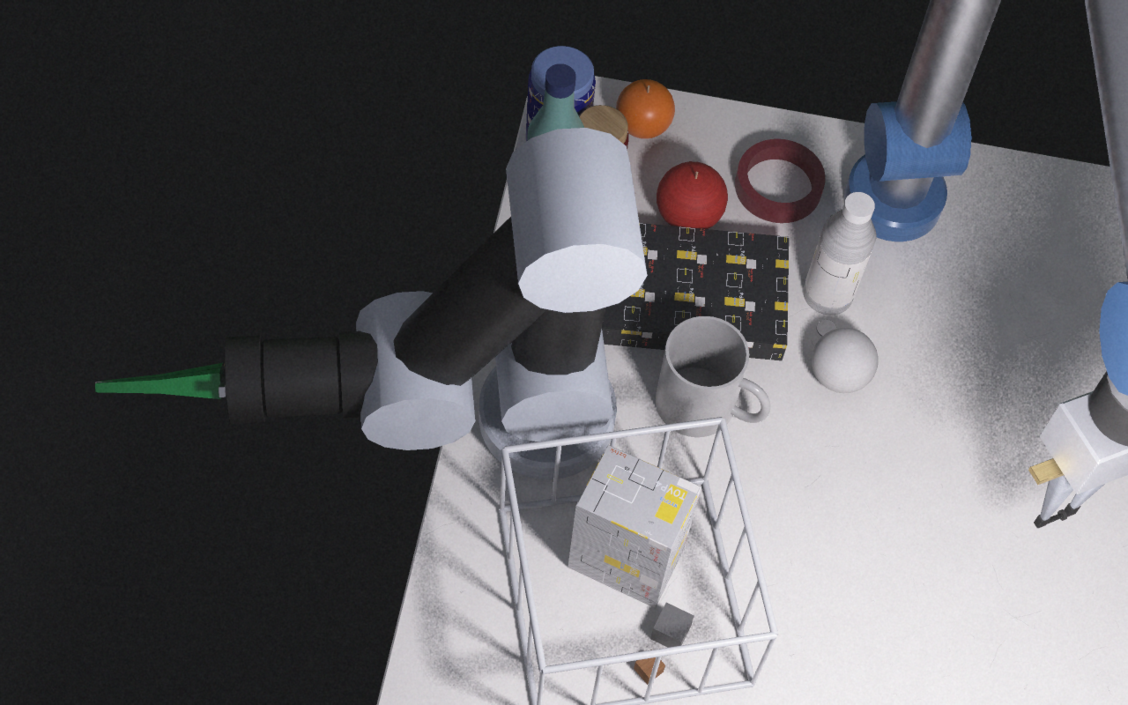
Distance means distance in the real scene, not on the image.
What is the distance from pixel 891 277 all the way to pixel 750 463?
28.4 centimetres

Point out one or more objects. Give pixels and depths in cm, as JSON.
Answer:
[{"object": "coin", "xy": [825, 327], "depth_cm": 178.8}, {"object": "bottle", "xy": [841, 256], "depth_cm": 170.0}]

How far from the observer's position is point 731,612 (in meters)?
1.626

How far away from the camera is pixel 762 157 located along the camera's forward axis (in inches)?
74.26

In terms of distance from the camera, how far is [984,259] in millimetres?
1843

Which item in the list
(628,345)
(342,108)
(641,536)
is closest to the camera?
(641,536)

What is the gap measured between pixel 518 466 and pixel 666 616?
21.4 cm

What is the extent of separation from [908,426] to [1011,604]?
0.210m

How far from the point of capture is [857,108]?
290.3 centimetres

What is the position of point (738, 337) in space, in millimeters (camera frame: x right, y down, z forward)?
(173, -14, 1664)

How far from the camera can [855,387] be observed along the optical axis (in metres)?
1.713

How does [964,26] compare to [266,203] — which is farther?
[266,203]

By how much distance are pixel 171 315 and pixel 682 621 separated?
131.7 cm

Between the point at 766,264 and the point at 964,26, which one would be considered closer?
the point at 964,26

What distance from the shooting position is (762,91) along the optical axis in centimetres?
291.2

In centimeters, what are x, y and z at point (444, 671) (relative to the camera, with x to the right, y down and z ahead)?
(-11.3, 30.3, 158.4)

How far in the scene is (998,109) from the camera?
291.7 centimetres

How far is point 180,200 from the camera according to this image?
9.000ft
